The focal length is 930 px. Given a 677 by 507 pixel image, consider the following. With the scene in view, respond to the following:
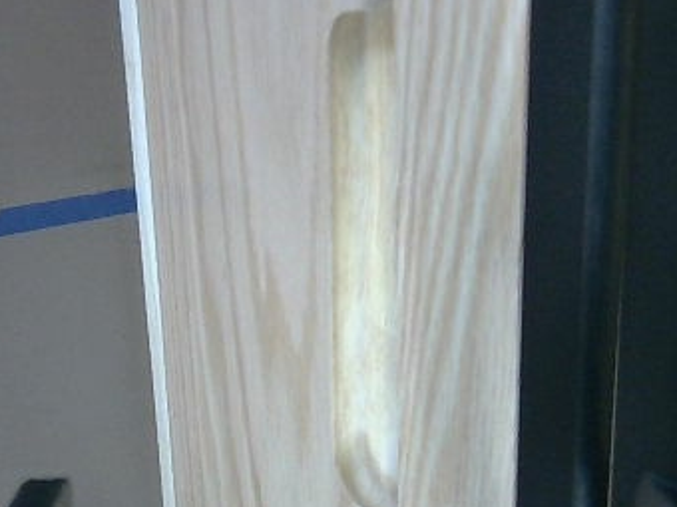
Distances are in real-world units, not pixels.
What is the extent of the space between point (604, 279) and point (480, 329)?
63 millimetres

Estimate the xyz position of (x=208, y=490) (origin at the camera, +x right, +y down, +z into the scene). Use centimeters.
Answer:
(-4.8, 8.7, 33.7)

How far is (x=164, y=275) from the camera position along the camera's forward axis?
0.341m

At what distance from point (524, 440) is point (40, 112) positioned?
240 millimetres

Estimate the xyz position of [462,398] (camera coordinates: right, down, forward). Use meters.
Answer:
(0.026, 0.031, 0.197)

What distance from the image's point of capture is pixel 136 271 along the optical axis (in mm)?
359

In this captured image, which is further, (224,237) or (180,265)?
(180,265)

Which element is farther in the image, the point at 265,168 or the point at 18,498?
the point at 265,168

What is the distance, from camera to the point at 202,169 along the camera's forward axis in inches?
11.58

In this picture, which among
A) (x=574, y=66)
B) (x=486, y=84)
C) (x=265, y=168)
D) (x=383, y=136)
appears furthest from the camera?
(x=265, y=168)

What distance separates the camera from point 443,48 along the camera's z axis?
0.601ft

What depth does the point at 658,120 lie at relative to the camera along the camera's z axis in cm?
13.1

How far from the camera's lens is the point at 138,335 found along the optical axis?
14.31 inches

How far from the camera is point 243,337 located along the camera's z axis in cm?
28.8

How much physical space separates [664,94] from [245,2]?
14.5cm

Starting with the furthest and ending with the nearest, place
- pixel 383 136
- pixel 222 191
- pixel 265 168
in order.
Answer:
pixel 222 191
pixel 265 168
pixel 383 136

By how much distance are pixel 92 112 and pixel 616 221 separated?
0.819 feet

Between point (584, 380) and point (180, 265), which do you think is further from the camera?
point (180, 265)

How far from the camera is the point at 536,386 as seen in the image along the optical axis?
0.457 ft

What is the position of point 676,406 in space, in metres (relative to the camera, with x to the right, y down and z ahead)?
(0.050, 0.023, 0.141)

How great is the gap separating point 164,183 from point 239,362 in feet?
0.238

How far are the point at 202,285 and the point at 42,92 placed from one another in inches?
3.56

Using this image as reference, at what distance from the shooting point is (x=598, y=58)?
121 mm
